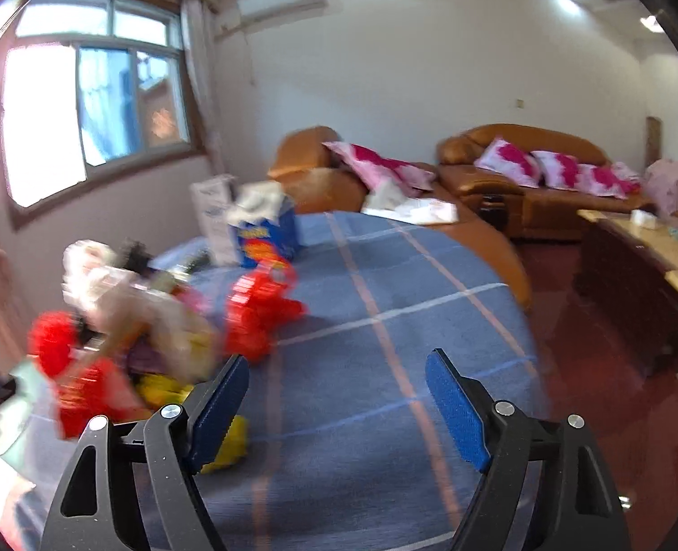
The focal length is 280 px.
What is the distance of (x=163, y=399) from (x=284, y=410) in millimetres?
85

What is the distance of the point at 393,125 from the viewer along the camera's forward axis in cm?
224.9

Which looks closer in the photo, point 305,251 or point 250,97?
point 305,251

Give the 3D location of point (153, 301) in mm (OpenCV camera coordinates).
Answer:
(-136, 19, 170)

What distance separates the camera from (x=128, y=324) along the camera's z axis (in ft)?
0.51

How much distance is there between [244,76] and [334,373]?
2901mm

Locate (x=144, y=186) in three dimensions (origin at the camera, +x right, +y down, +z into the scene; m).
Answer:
(-1.301, -0.607, 1.458)

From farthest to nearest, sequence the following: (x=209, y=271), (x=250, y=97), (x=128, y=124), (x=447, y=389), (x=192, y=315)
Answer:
(x=250, y=97) > (x=128, y=124) > (x=209, y=271) > (x=192, y=315) > (x=447, y=389)

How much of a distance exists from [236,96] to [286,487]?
2932 mm

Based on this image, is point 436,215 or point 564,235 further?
point 564,235

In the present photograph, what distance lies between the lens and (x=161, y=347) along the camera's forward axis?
17.4cm

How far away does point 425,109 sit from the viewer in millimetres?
2135

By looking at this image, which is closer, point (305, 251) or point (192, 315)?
point (192, 315)

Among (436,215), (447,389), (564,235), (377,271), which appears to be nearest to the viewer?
(447,389)

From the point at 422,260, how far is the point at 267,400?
0.746ft

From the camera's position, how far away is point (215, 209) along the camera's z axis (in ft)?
1.18

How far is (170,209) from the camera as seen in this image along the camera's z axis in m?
1.74

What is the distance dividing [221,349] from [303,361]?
7.1cm

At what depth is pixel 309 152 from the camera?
1.33m

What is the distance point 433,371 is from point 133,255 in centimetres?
26.4

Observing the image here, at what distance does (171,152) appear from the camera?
1767 mm

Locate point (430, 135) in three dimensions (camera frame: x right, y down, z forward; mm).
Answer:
(851, -1300, 2251)

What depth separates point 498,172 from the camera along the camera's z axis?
170.9 centimetres
